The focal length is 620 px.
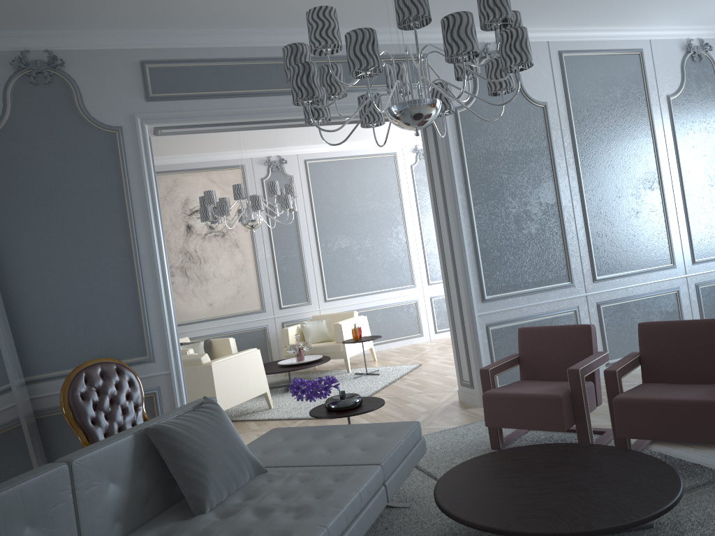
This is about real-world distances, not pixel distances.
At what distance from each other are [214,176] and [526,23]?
4.26 m

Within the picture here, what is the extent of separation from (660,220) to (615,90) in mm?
1128

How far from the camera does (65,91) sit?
367 centimetres

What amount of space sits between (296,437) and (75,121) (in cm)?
229

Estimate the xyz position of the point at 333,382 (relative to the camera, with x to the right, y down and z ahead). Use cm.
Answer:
(-13, 66, 328)

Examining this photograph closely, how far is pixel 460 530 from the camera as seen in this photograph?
8.23 feet

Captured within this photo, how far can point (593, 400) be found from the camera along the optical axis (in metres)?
3.34

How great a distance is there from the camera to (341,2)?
3785mm

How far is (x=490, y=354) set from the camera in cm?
450

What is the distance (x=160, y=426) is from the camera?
7.14 ft

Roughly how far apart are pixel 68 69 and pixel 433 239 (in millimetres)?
5583

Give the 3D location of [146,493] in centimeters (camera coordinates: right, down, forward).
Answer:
(-74, 83, 216)

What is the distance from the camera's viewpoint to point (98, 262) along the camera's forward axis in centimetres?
368

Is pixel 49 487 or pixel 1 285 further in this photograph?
pixel 1 285

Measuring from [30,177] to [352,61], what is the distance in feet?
7.87

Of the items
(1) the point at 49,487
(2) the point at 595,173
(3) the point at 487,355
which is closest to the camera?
(1) the point at 49,487

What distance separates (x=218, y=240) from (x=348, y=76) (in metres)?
3.76

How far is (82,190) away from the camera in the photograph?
367 centimetres

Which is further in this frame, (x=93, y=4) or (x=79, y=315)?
(x=79, y=315)

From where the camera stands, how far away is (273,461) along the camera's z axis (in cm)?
261

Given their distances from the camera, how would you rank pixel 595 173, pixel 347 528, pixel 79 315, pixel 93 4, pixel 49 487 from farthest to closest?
pixel 595 173
pixel 79 315
pixel 93 4
pixel 347 528
pixel 49 487

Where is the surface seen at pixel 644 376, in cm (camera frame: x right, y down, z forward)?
(148, 62, 320)
